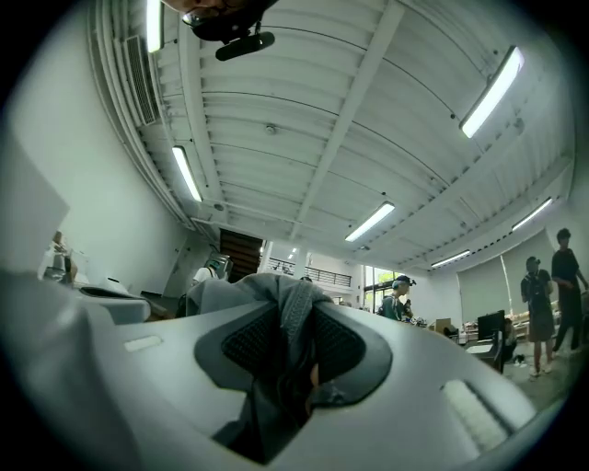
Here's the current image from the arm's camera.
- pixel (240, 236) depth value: 366cm
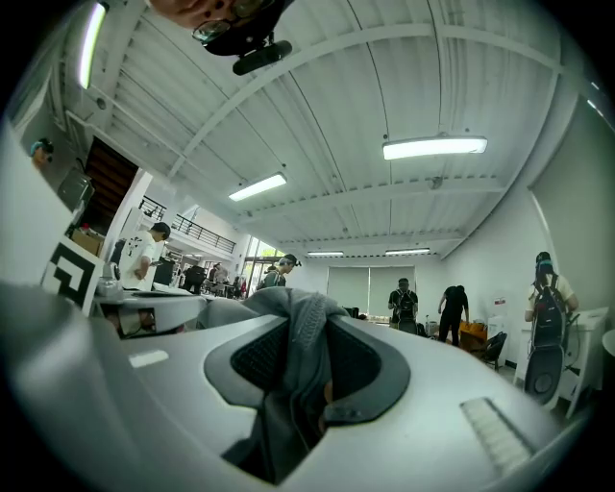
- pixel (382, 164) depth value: 166cm
